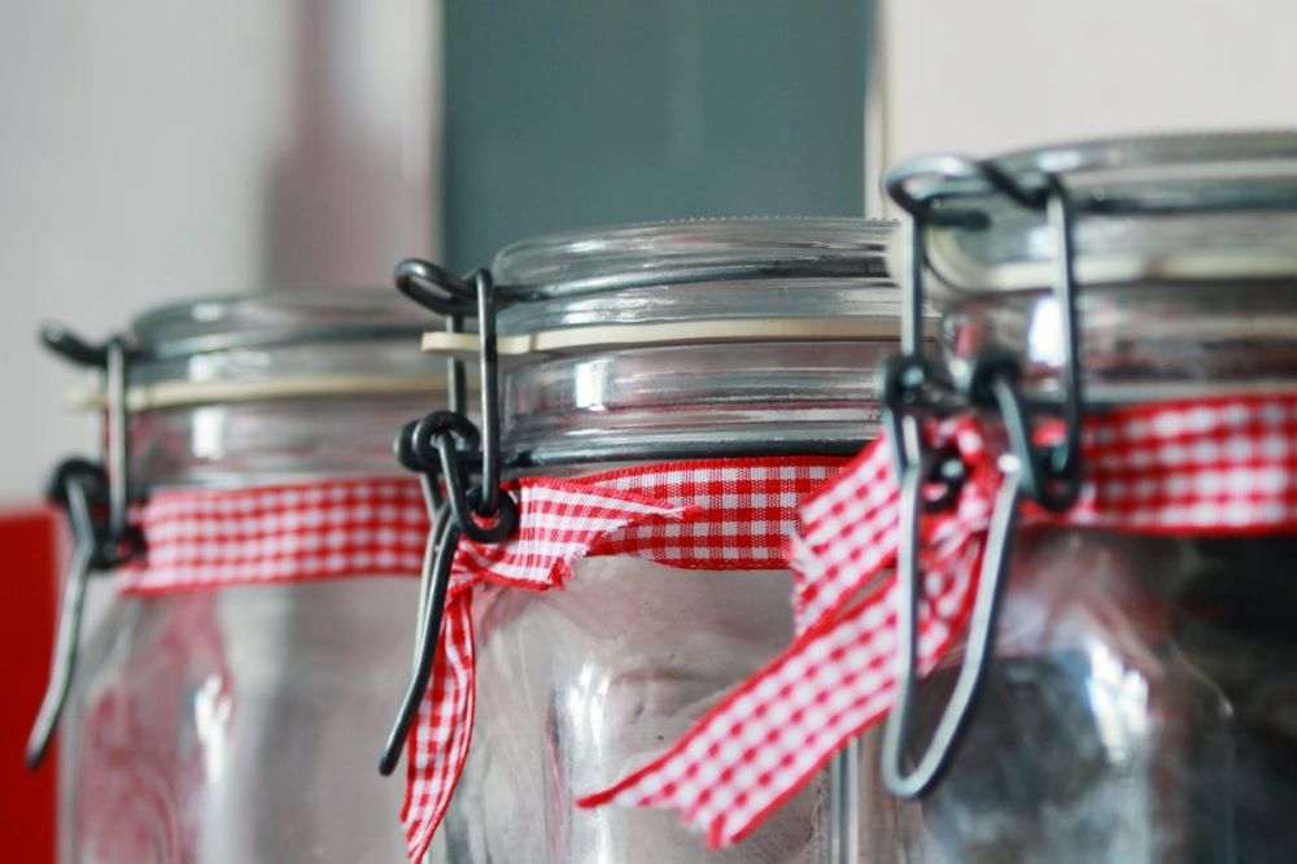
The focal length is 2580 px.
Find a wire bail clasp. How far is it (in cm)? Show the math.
Location: (1014, 468)
Endpoints: (916, 795), (994, 168)
Size in the image = sqrt((994 - 916)^2 + (795 - 168)^2) = 632 px
Physical size: about 11.3 cm
Depth = focal length * physical size / size in the image = 2580 * 11.3 / 632 = 46.1 cm
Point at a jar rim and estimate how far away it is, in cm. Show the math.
Location: (690, 256)
Endpoints: (492, 267), (885, 240)
Size in the image = sqrt((885 - 492)^2 + (267 - 240)^2) = 394 px
Physical size: about 8.4 cm
Depth = focal length * physical size / size in the image = 2580 * 8.4 / 394 = 55.0 cm
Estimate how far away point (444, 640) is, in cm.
57.9
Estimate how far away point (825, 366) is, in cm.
56.1
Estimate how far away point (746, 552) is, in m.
0.546
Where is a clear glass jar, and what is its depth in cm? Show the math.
Location: (634, 609)
Endpoints: (557, 863), (738, 225)
Size in the image = sqrt((738 - 557)^2 + (863 - 225)^2) = 663 px
Physical size: about 14.5 cm
Depth = focal length * physical size / size in the image = 2580 * 14.5 / 663 = 56.4 cm
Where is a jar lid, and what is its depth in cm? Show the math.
Location: (693, 284)
Endpoints: (424, 339), (883, 273)
Size in the image = sqrt((883 - 424)^2 + (339 - 273)^2) = 464 px
Physical size: about 10.0 cm
Depth = focal length * physical size / size in the image = 2580 * 10.0 / 464 = 55.6 cm
